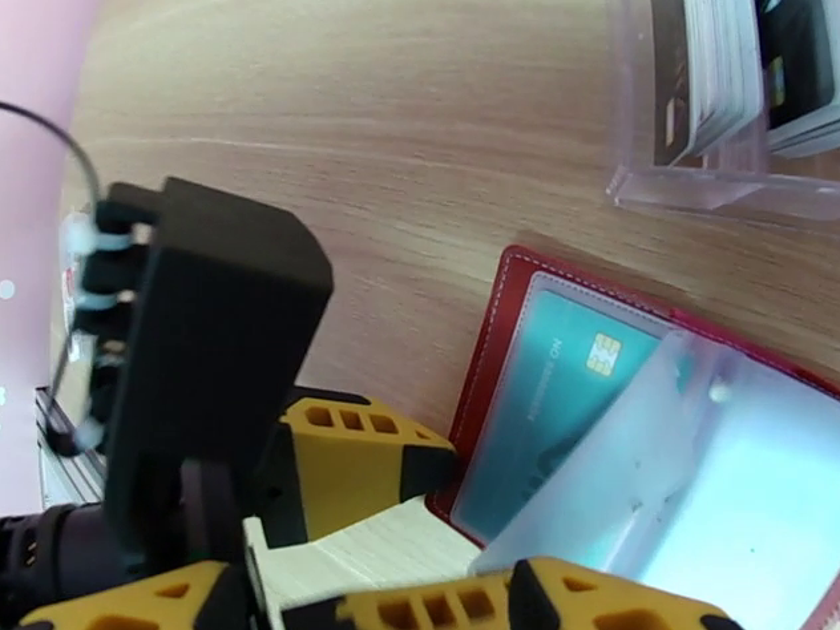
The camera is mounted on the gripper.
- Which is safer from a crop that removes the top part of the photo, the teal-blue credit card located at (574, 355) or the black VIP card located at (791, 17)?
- The teal-blue credit card
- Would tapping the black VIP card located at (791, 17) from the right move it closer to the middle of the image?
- Yes
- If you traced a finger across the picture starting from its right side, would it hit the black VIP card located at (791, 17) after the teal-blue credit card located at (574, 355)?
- No
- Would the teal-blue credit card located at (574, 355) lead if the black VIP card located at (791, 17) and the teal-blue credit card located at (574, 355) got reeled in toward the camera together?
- No
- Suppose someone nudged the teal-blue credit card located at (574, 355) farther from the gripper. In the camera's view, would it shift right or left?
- Right
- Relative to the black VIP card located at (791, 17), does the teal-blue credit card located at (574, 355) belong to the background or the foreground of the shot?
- The background
